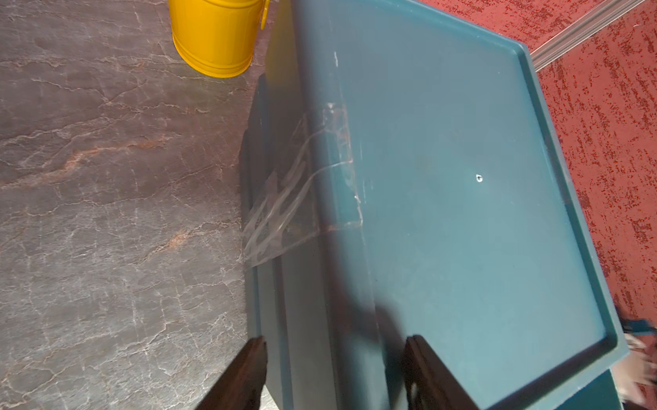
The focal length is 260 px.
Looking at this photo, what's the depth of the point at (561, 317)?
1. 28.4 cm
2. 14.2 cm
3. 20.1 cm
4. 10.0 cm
2. 14.2 cm
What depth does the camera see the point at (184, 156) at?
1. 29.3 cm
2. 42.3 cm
1. 29.3 cm
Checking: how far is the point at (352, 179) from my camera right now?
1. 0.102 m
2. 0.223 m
1. 0.102 m
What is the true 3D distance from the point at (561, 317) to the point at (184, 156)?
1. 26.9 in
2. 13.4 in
2. 13.4 in
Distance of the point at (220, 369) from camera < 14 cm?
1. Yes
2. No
2. No
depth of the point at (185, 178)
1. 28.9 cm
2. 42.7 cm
1. 28.9 cm
